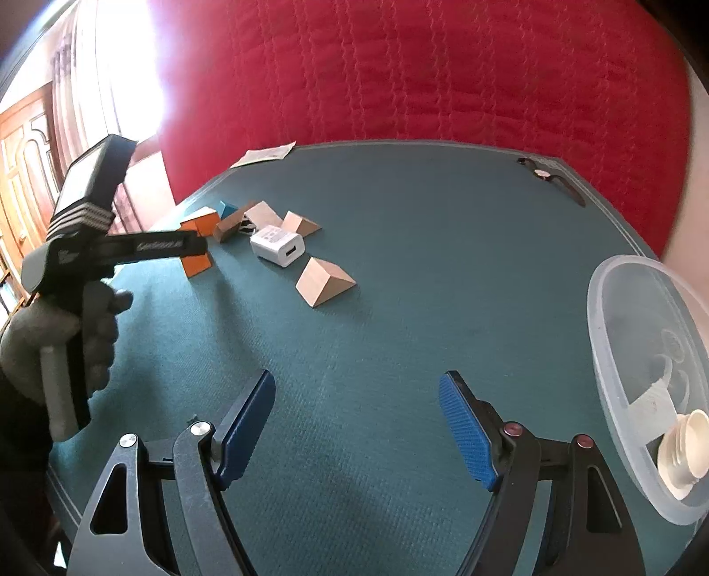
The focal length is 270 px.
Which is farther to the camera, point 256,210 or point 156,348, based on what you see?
point 256,210

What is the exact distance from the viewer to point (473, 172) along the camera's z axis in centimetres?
35.4

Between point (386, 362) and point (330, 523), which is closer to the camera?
point (330, 523)

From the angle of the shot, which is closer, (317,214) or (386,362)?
(386,362)

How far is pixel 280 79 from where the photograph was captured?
486 millimetres

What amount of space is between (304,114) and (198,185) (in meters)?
0.457

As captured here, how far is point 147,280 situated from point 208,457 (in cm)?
28.7

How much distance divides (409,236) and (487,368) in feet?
0.472

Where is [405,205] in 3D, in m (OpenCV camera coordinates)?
(0.056, -0.105, 0.288)

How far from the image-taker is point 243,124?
22.99 inches

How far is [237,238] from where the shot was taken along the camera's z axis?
283 millimetres

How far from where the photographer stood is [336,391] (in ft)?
0.471

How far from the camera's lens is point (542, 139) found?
0.420 metres

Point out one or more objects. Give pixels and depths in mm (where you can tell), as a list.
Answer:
- white charger (278, 248): 217 mm
- clear tub (612, 354)

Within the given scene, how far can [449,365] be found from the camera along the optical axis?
14.6 cm

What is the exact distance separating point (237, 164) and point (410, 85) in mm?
430

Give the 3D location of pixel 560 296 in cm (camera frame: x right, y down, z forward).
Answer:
(16.1, -0.3, 17.0)

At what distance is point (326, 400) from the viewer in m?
0.140
